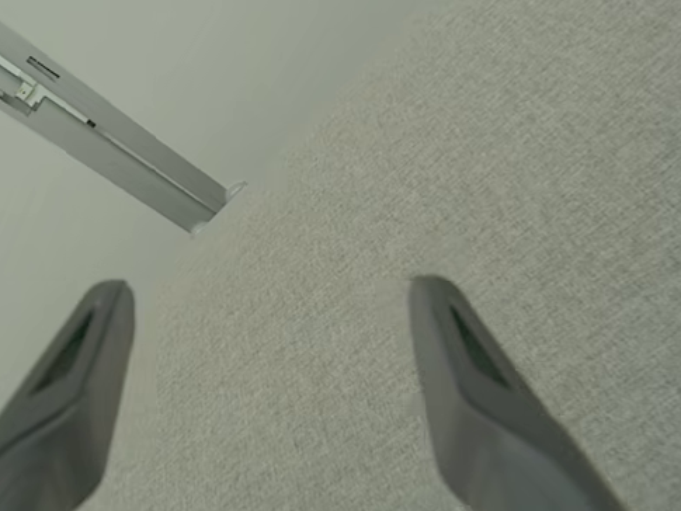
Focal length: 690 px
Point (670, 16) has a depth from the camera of 253 mm.
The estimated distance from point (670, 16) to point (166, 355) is 279 mm.
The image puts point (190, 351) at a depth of 360 mm.
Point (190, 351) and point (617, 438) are 228 mm apart.
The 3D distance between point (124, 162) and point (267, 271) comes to 470 mm.
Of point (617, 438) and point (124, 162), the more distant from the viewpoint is point (124, 162).
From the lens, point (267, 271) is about 350 mm away.
